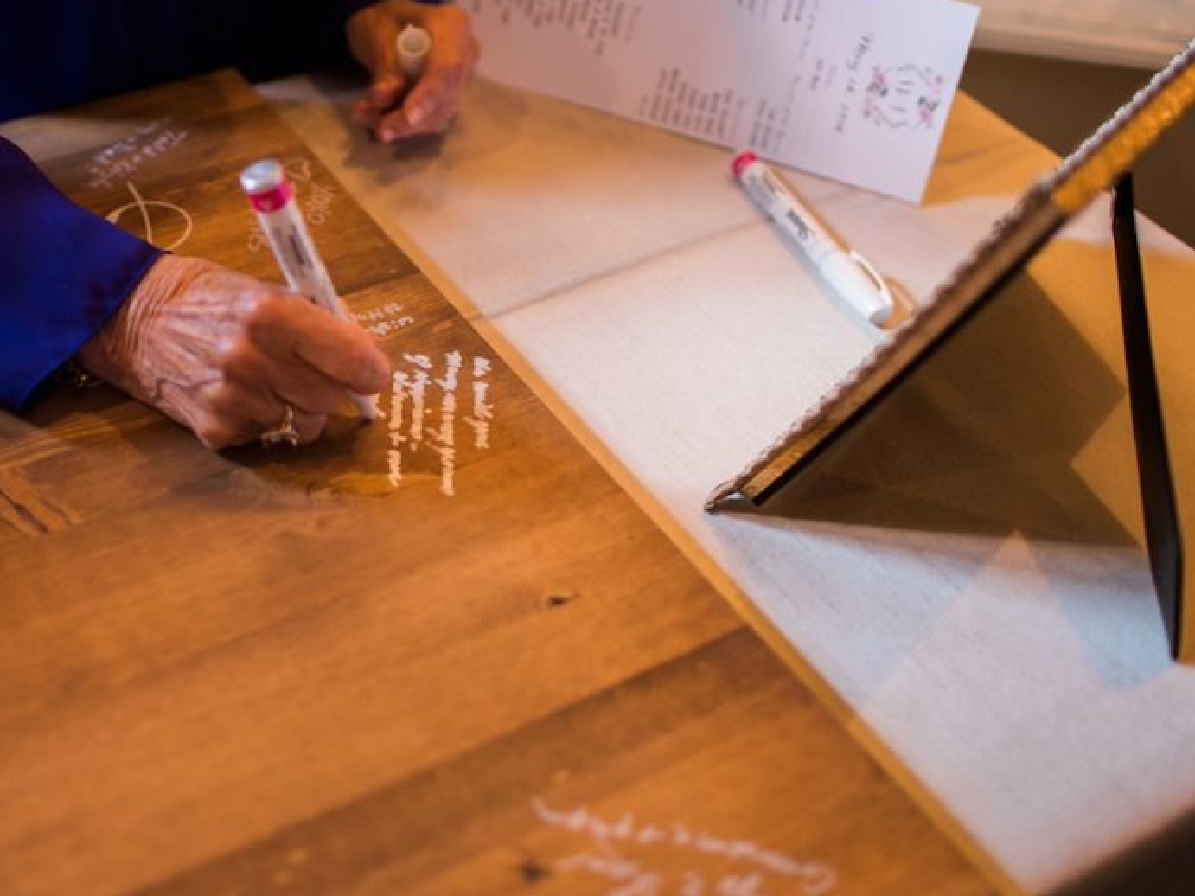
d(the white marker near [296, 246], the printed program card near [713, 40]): 29.3cm
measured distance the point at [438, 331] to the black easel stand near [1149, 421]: 27.6cm
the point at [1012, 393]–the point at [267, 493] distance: 30.5cm
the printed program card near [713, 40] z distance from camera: 77.1cm
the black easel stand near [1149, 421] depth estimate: 61.1cm
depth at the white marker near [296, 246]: 57.9cm
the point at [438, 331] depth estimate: 66.2cm
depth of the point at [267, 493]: 59.5cm
